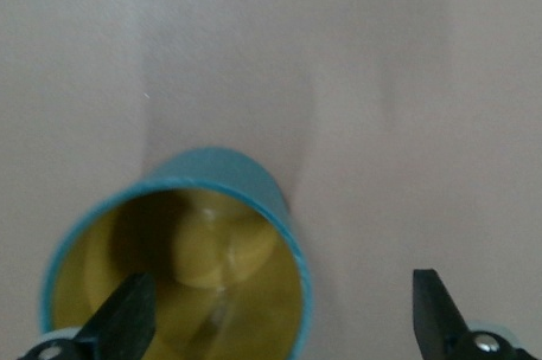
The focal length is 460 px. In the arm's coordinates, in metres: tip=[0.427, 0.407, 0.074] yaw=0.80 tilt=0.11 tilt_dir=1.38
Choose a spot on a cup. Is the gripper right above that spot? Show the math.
Cup: pixel (186, 284)
Going straight down, the gripper lands at: (279, 223)
Offset right in the picture: about -0.047 m
Offset up in the picture: about -0.029 m
Picture right, in the arm's axes = (cos(yaw), sin(yaw)) = (cos(0.80), sin(0.80)) = (0.697, 0.717)
Picture up, in the arm's axes = (-sin(yaw), cos(yaw)) = (-0.717, 0.697)
Move = offset right * picture right + offset up * picture up = -0.047 * (0.697, 0.717) + (-0.029) * (-0.717, 0.697) = (-0.012, -0.054) m
Goal = tip + move = (0.427, 0.407) + (-0.012, -0.054) = (0.415, 0.353) m
Length of the move = sqrt((-0.012)^2 + (-0.054)^2) = 0.055 m
Lined up (within 0.02 m)? 0.055 >= 0.02, so no
